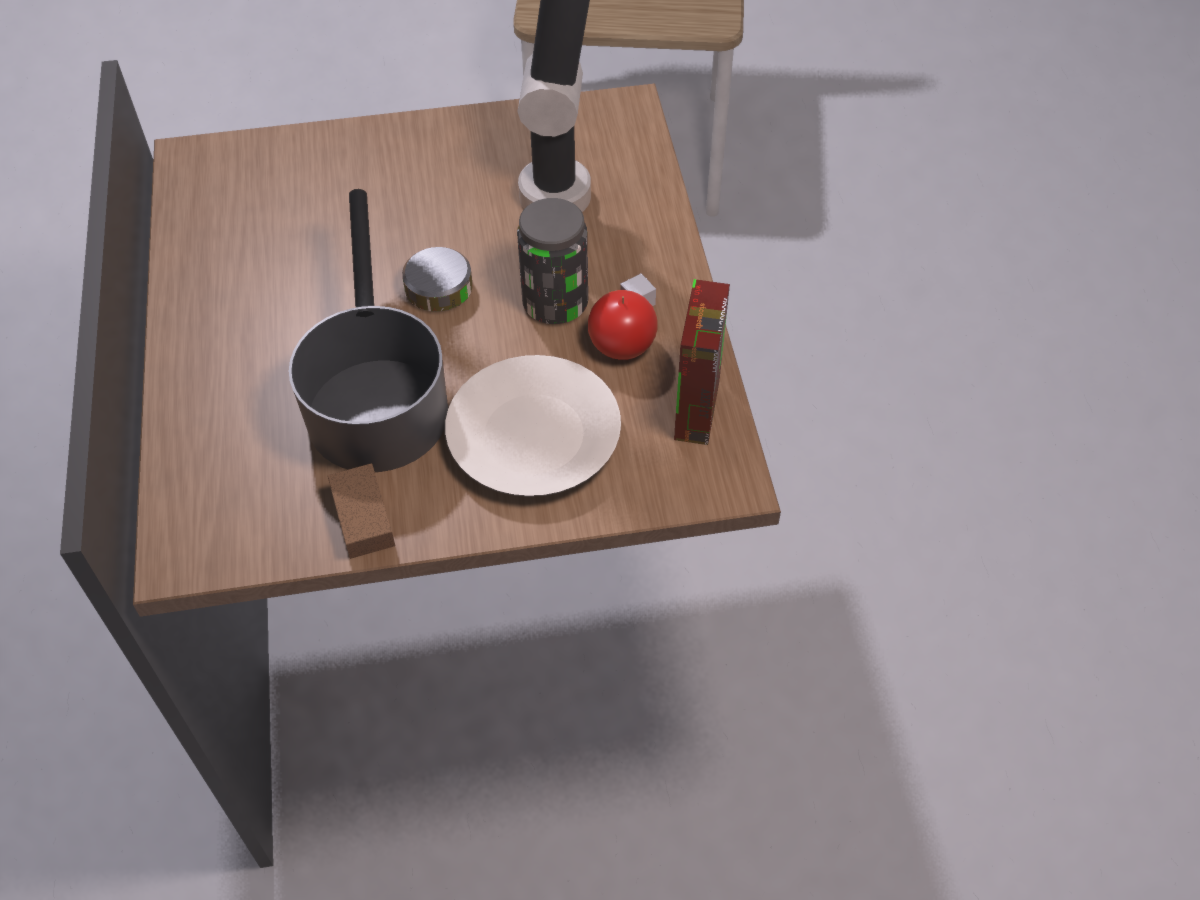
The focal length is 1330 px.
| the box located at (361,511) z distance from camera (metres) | 1.44 |
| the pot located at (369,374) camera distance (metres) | 1.59 |
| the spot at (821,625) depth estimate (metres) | 2.29 |
